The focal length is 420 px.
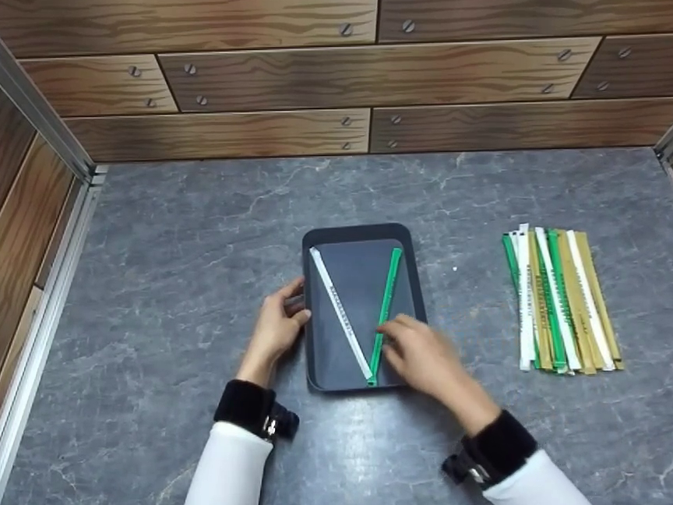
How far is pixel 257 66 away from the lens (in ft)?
2.260

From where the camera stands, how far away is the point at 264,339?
1.862 ft

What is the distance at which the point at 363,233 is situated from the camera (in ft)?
2.368

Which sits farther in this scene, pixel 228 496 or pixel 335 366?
pixel 335 366

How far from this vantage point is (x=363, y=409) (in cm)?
62.3

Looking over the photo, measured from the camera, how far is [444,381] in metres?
0.521

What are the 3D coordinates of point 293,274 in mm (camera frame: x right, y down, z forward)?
(-74, 37, 731)

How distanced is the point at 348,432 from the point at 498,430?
213 mm

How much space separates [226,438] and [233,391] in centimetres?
5.7

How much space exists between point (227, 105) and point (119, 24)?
0.207 m

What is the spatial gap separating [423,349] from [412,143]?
458 mm

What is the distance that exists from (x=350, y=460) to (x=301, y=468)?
0.068 meters

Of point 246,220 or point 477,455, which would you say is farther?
point 246,220

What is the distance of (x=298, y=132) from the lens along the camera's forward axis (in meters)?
0.834

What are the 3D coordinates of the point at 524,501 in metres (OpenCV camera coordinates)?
(0.200, 0.265, 0.464)

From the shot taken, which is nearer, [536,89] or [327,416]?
[327,416]

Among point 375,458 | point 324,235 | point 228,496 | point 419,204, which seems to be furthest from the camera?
point 419,204

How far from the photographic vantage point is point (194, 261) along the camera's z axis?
743mm

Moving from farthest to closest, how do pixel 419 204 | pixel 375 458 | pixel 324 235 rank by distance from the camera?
pixel 419 204 → pixel 324 235 → pixel 375 458

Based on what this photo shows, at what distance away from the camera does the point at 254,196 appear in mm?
806

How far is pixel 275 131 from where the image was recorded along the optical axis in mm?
832

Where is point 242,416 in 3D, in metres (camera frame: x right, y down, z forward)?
(-0.115, 0.199, 0.517)

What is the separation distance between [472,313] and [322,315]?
0.242 m
